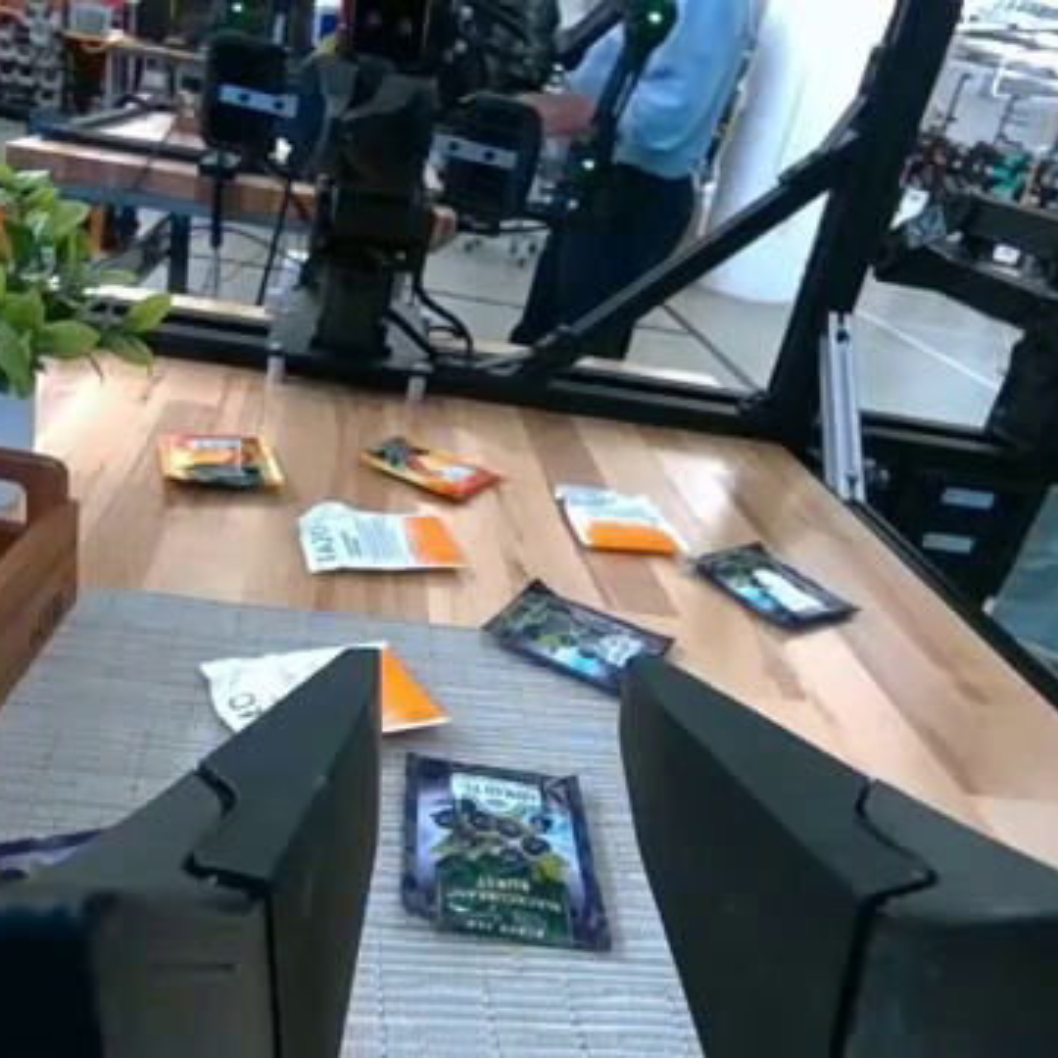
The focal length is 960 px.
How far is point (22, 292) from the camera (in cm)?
41.0
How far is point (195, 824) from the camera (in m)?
0.066
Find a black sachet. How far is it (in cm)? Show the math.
Position in the image: (506, 847)
Edges: (400, 838), (595, 867)
Apparent size = sqrt((595 - 400)^2 + (867 - 838)^2) = 197 px
Physical size ≈ 6.6 cm
Depth = focal length * physical size / apparent size = 960 * 6.6 / 197 = 32.2 cm
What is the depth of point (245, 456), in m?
0.571
